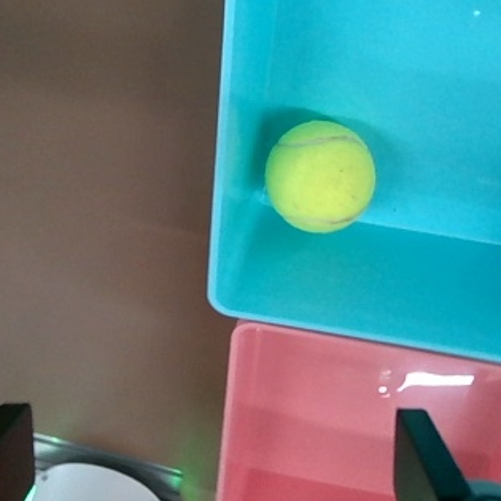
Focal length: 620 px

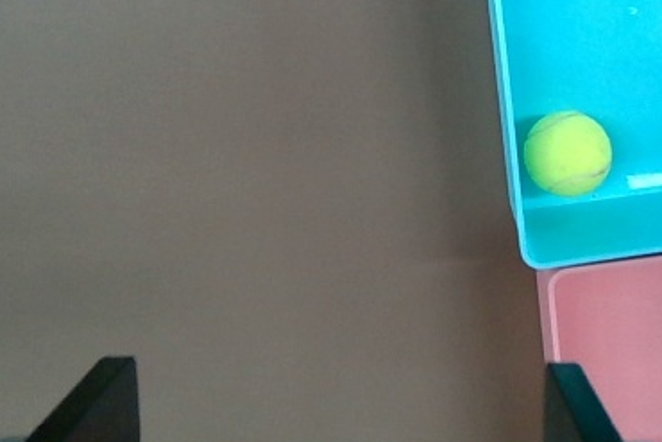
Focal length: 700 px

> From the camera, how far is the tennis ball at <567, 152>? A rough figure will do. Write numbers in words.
fifty-one centimetres
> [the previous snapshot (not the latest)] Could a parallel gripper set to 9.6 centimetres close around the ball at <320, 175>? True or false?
true
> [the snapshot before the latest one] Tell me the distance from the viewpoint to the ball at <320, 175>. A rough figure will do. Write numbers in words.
thirty-four centimetres
